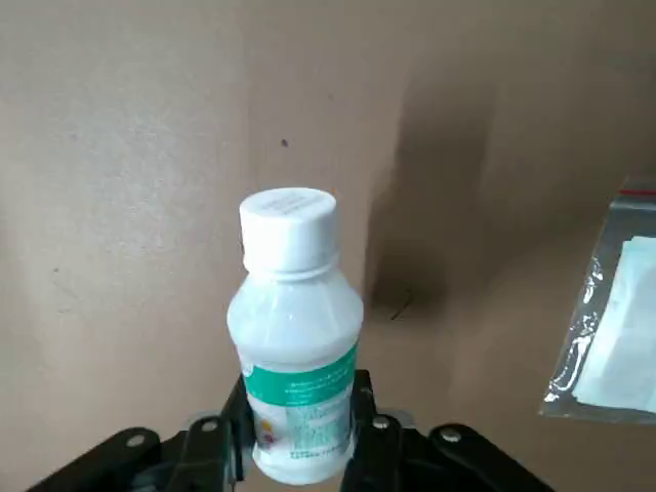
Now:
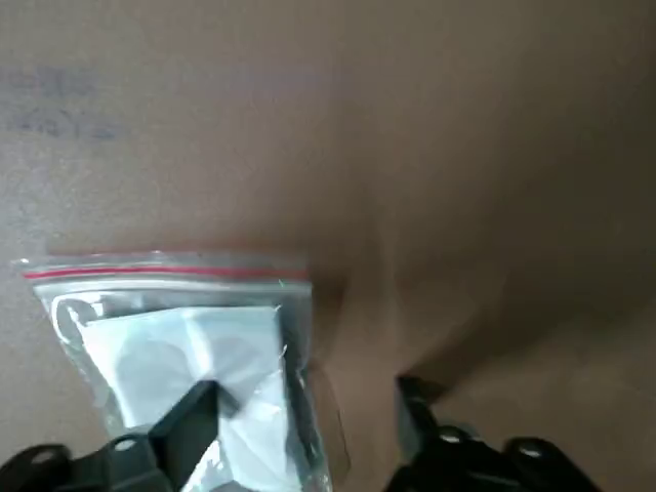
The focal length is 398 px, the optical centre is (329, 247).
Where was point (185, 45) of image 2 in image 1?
out of view
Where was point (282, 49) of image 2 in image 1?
out of view
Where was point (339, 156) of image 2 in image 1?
out of view
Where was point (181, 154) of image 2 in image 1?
out of view
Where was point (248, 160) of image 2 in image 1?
out of view
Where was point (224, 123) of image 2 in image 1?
out of view
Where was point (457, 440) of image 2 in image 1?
on the gripper
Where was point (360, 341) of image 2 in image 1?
out of view
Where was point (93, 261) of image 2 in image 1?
out of view
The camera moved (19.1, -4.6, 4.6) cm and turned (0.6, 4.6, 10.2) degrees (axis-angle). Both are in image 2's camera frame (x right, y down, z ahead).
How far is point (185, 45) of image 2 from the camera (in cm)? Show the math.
Match in image 1: out of view, so can't triangulate
Depth: about 9.8 cm
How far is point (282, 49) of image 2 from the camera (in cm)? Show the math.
Match in image 1: out of view, so can't triangulate
Depth: about 9.9 cm
